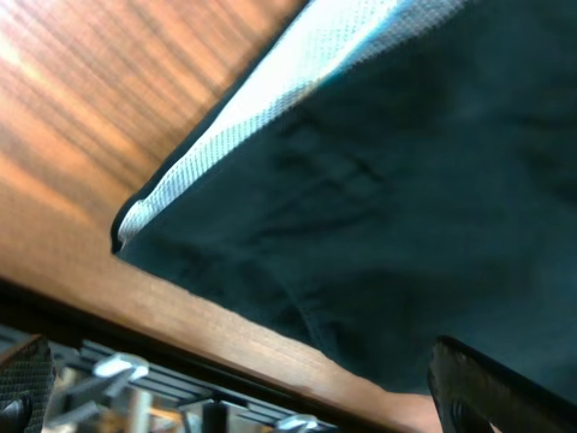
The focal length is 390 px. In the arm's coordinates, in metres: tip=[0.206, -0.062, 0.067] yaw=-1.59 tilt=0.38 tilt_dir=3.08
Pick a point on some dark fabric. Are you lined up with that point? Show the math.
Dark fabric: pixel (409, 218)
Where the gripper would land: (245, 150)
Offset right in the picture: about 0.074 m
Offset up in the picture: about -0.038 m
Picture right, in the arm's axes = (cos(yaw), sin(yaw)) = (cos(-1.59), sin(-1.59)) = (-0.019, -1.000)
Picture up, in the arm's axes = (-sin(yaw), cos(yaw)) = (1.000, -0.019)
Move = offset right * picture right + offset up * picture up = 0.074 * (-0.019, -1.000) + (-0.038) * (1.000, -0.019) = (-0.039, -0.073) m
Goal = tip + move = (0.206, -0.062) + (-0.039, -0.073) = (0.167, -0.135) m
Length of the move = sqrt((-0.039)^2 + (-0.073)^2) = 0.083 m
Lined up (within 0.02 m)? 0.083 >= 0.02, so no
